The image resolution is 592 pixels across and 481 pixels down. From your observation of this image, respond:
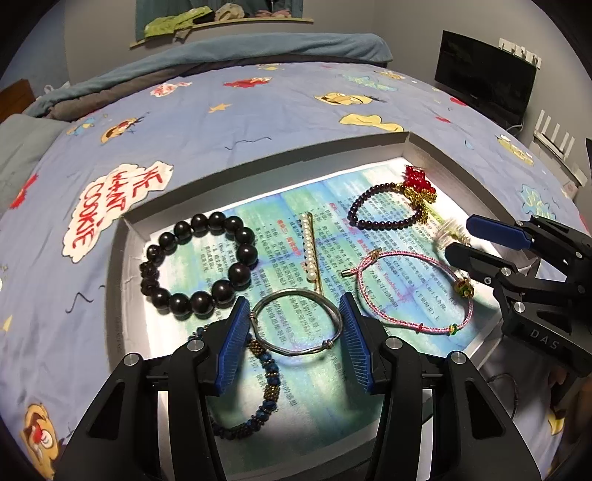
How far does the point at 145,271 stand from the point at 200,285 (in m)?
0.044

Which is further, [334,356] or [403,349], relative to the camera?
[334,356]

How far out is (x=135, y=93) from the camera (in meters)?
0.534

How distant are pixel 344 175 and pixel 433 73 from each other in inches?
69.50

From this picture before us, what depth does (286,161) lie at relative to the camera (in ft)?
0.588

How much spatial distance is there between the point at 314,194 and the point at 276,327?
0.114 metres

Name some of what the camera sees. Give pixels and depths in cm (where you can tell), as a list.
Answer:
- silver bangle [296, 322]
- shallow grey tray [119, 281]: 11.6 cm
- pearl hair pin [311, 252]: 15.3 cm

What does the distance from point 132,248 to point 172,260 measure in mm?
36

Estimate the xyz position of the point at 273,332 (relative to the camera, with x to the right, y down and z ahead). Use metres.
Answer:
(-0.013, 0.049, 0.121)

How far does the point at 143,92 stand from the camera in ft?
1.699

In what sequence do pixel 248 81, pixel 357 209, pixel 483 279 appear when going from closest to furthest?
1. pixel 483 279
2. pixel 357 209
3. pixel 248 81

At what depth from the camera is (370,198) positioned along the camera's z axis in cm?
18.7

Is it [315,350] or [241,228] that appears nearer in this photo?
[315,350]

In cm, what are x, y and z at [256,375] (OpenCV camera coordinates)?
(-2.1, 6.9, 10.5)

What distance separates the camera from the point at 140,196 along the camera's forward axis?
192 mm

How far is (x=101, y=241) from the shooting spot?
6.13 inches

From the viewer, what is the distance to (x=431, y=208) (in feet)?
0.594

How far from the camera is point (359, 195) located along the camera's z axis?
0.189 meters
